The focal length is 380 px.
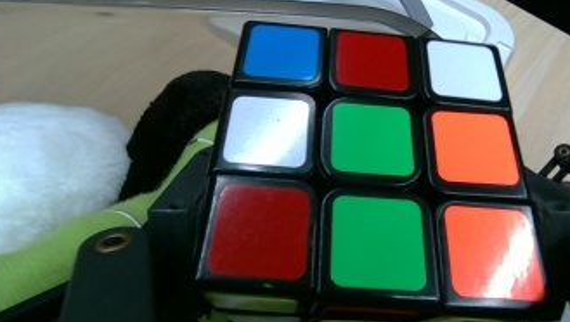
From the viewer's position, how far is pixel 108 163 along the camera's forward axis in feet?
0.420

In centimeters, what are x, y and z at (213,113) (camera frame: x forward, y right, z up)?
(13.3, -2.4, 1.7)

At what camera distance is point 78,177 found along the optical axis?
0.120m

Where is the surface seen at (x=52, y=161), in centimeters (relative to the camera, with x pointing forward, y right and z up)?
(11.8, -6.9, 0.0)

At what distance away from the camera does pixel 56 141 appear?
0.124 metres

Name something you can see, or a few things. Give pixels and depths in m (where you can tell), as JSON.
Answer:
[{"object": "clear plastic bin", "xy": [78, 38]}, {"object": "soft toy", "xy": [32, 165], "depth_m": 0.113}]

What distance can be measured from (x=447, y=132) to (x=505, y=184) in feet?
0.049

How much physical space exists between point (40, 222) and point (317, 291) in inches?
3.33

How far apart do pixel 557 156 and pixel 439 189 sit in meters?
0.179

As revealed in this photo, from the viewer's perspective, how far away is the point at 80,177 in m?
0.121

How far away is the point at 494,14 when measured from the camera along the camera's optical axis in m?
0.327

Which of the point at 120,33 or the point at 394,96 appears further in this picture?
the point at 120,33

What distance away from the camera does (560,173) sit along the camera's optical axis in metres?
0.203

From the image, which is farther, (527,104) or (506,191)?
(527,104)

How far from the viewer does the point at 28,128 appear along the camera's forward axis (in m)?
0.123

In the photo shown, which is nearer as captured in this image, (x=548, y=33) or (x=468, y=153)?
(x=468, y=153)

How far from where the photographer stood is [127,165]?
132 millimetres

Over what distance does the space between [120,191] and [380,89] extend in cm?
8.7
